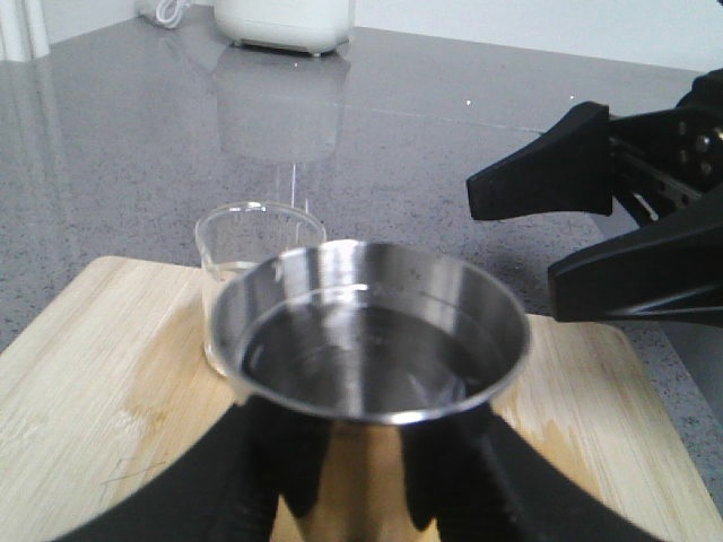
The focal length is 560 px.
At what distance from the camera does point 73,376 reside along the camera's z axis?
0.22 metres

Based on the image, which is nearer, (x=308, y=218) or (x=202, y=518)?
(x=202, y=518)

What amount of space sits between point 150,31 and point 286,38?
21.9 cm

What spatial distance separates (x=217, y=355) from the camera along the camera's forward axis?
0.08 metres

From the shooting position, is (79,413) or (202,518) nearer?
(202,518)

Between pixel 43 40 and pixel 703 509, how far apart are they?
761 millimetres

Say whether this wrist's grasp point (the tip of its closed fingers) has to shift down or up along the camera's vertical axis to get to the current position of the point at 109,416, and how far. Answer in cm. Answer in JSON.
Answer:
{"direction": "down", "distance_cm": 2.7}

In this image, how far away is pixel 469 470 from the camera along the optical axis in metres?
0.09

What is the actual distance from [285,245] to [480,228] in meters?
0.22

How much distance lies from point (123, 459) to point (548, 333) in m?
0.20

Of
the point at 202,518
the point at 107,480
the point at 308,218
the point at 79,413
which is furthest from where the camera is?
the point at 308,218

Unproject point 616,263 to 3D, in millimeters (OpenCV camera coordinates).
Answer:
(85, 5, 187)

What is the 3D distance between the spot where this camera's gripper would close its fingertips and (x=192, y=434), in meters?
0.11

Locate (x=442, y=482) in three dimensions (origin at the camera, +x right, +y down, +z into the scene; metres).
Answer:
(0.012, 0.035, 0.083)

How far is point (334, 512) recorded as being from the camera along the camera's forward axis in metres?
0.08

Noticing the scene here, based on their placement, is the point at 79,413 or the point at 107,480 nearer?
the point at 107,480

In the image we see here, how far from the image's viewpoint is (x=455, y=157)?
551 mm

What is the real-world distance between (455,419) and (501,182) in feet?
0.68

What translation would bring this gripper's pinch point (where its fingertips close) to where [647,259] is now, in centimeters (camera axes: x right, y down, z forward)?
(9.5, -2.9, 7.0)

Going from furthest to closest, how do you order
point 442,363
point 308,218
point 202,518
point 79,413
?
point 308,218 > point 79,413 > point 442,363 > point 202,518

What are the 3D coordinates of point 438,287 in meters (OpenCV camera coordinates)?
(0.015, 0.007, 0.105)

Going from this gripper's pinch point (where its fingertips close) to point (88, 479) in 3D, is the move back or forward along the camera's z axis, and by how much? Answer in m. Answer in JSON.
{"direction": "forward", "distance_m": 0.063}

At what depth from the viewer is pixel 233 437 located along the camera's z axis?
8.4 cm

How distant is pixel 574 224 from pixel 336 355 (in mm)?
377

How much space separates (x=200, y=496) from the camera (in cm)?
6.9

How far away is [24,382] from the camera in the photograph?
0.21 meters

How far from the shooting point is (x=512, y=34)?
3.833 feet
